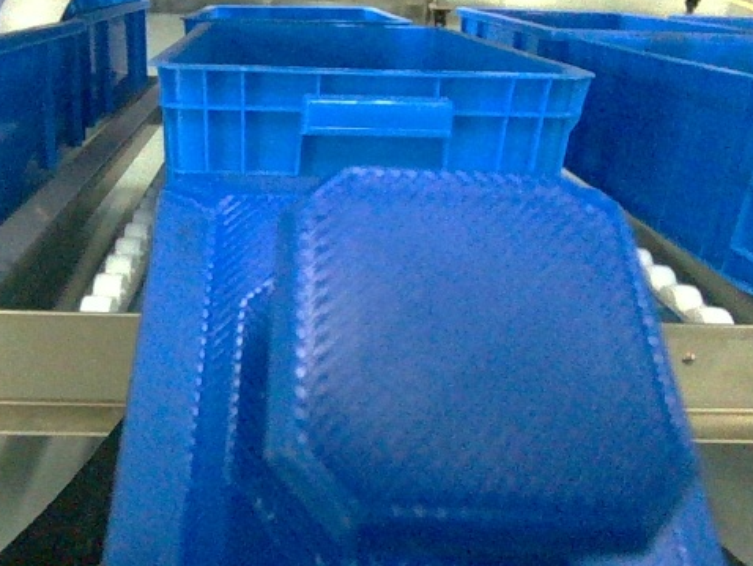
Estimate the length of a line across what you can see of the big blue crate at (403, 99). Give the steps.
Real span ≈ 31.0 cm
Opposite edges: (160, 96), (581, 102)
Span in the image = √((581 - 160)² + (102 - 96)²) = 421 px
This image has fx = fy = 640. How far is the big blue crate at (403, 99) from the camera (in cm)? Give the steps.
Distance = focal length × real span / span in the image = 640 × 31.0 / 421 = 47.1 cm
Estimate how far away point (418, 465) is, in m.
0.062
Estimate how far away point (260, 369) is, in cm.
8.0
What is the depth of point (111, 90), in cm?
98.1
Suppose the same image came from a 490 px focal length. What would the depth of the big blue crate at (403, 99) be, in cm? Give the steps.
Distance = focal length × real span / span in the image = 490 × 31.0 / 421 = 36.1 cm
